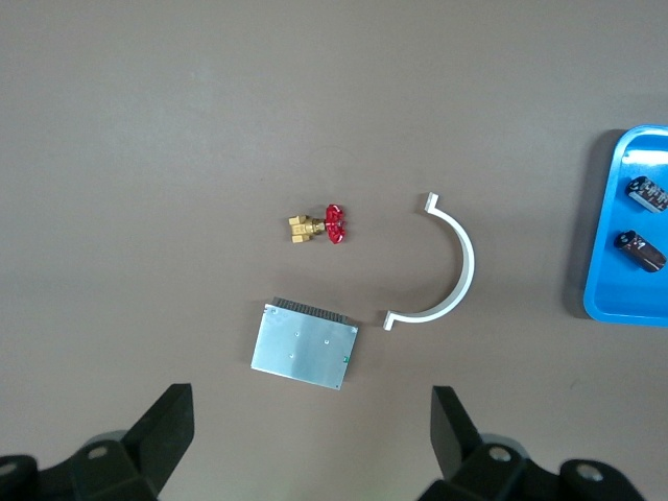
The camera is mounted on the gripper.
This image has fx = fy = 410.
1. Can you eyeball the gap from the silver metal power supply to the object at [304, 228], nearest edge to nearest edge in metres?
0.081 metres
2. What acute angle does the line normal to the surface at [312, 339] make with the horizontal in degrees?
90 degrees
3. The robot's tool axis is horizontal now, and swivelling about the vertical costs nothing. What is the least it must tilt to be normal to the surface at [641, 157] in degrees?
89 degrees
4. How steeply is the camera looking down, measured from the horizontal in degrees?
80 degrees
